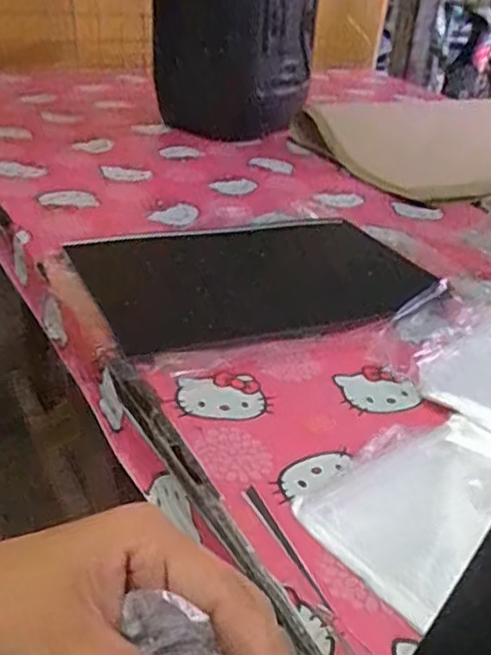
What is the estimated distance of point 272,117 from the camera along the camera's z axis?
4.385 feet

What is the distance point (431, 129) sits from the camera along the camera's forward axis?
148.6cm

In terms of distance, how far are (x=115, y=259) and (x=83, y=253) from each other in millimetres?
39

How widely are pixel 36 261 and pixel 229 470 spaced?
419mm

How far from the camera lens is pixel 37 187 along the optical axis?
1049 millimetres

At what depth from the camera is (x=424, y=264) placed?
893 mm

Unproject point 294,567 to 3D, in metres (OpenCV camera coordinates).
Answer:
(0.032, 0.162, 0.436)

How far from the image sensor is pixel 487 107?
1.486m

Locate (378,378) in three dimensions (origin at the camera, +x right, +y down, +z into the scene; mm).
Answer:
(127, 49, 636)

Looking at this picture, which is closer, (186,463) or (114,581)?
(114,581)

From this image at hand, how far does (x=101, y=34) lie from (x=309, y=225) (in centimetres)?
103.8

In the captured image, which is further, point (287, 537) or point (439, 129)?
point (439, 129)

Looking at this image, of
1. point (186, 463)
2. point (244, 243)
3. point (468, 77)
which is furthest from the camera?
point (468, 77)

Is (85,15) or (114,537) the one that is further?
(85,15)

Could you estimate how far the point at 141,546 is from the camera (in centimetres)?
20.5

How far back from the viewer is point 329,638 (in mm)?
386

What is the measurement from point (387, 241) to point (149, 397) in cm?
46.5

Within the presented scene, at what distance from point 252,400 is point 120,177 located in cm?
57.5

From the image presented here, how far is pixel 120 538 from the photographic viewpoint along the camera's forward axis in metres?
0.208

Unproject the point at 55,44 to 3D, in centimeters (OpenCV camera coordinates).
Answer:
(-43.8, -65.1, 171.6)

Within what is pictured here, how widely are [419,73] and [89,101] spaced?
1.029 metres

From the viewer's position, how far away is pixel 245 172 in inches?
46.16

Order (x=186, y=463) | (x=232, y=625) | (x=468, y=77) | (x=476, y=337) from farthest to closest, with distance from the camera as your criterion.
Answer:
(x=468, y=77) → (x=476, y=337) → (x=186, y=463) → (x=232, y=625)
